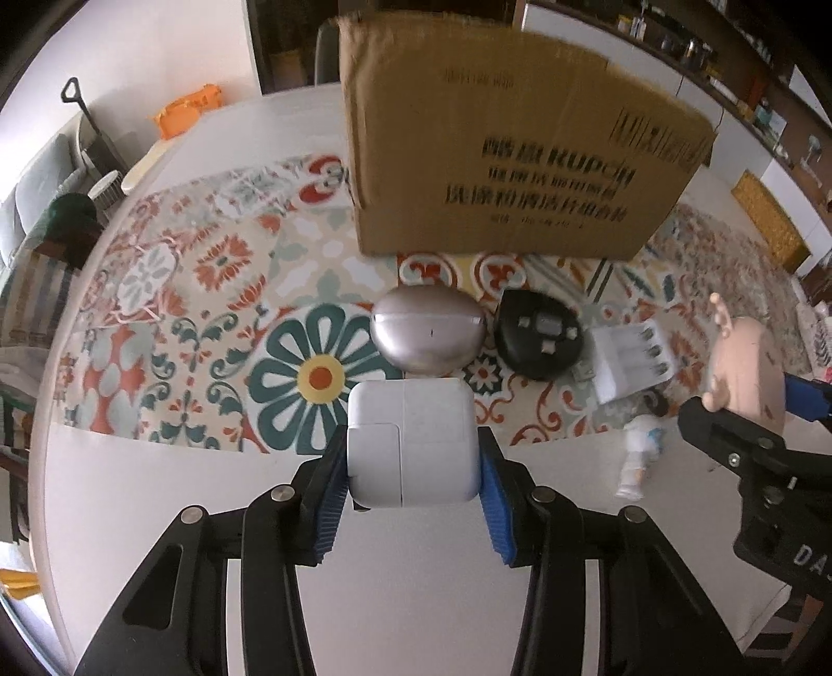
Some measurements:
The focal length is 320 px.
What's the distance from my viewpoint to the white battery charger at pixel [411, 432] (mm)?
98 mm

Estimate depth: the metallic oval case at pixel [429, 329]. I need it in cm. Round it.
16 cm

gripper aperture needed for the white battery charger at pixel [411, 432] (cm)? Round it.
4 cm

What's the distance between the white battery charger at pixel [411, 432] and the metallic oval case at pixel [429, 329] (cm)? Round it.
7 cm

